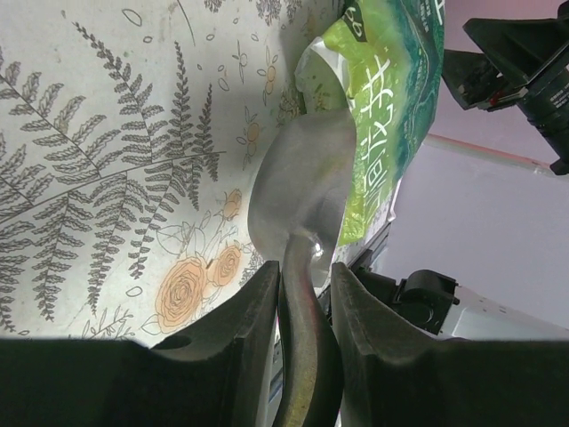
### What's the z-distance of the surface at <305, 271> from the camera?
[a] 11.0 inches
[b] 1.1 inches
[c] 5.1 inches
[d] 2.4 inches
c

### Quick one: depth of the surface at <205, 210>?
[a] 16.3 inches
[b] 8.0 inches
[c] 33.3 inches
b

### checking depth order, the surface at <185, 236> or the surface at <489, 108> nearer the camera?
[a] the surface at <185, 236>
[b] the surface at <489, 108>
a

